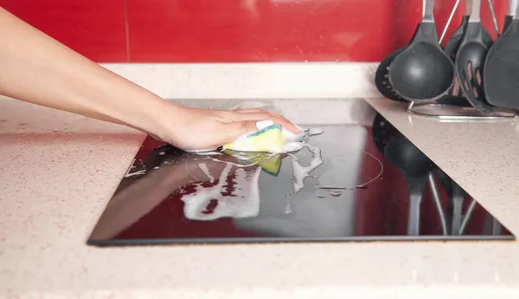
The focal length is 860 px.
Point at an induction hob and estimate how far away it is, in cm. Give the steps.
Pixel: (295, 194)
Edge pixels: (112, 198), (506, 229)
Size in pixels = √((506 − 112)² + (229 − 198)²) = 395 px
Physical size ≈ 47.8 cm
Distance from the camera = focal length × physical size / size in pixels = 860 × 47.8 / 395 = 104.1 cm
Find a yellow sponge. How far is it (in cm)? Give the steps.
Pixel: (259, 140)
Edge pixels: (223, 147), (284, 137)
Size in pixels = √((284 − 223)² + (147 − 137)²) = 62 px
Physical size ≈ 9.0 cm
Distance from the camera = focal length × physical size / size in pixels = 860 × 9.0 / 62 = 124.8 cm
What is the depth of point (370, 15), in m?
1.676
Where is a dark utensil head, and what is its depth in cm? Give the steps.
Pixel: (472, 74)
Edge pixels: (468, 43), (478, 110)
Size in pixels = √((478 − 468)² + (110 − 43)²) = 68 px
Physical size ≈ 11.8 cm
Distance from the camera = focal length × physical size / size in pixels = 860 × 11.8 / 68 = 149.2 cm
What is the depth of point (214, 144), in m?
1.241
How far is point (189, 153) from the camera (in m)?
1.235
